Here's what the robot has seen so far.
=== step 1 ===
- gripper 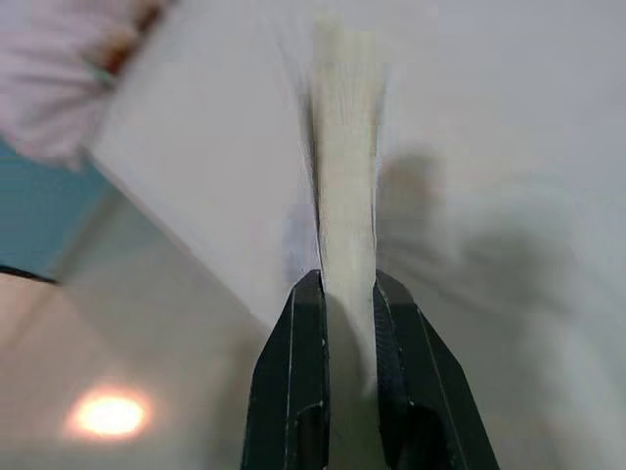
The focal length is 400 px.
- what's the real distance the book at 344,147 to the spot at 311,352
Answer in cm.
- Approximately 6.2 cm.
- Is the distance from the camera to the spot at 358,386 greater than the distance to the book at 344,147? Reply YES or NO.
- NO
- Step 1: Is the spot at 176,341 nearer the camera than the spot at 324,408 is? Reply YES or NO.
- NO
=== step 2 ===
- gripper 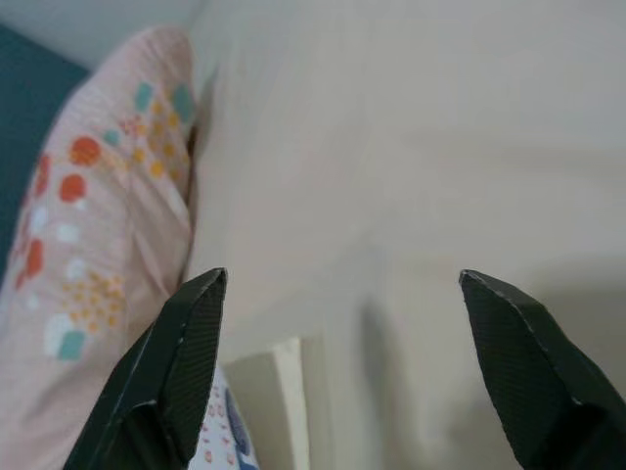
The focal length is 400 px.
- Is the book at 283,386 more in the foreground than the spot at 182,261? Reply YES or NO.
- YES
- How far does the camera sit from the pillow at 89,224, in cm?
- About 36.9 cm.
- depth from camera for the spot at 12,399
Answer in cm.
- Maybe 30.8 cm.
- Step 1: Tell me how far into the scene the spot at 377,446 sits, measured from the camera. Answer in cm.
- It's about 7.8 cm away.
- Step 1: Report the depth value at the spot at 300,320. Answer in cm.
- That's 7.8 cm.
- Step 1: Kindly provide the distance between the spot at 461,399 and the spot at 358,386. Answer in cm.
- 2.2 cm
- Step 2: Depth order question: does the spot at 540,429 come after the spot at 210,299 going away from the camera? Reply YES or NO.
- NO
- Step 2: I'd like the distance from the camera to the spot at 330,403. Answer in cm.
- The depth is 17.6 cm.
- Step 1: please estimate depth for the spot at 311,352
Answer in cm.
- Around 7.2 cm.
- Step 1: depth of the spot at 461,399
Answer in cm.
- About 6.6 cm from the camera.
